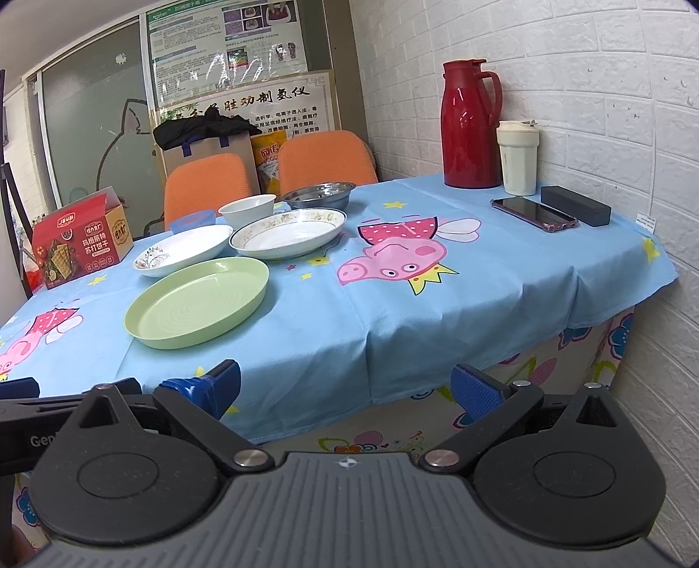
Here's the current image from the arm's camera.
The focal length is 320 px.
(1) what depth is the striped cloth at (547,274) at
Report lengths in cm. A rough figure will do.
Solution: I can't answer that: there isn't a striped cloth in the photo.
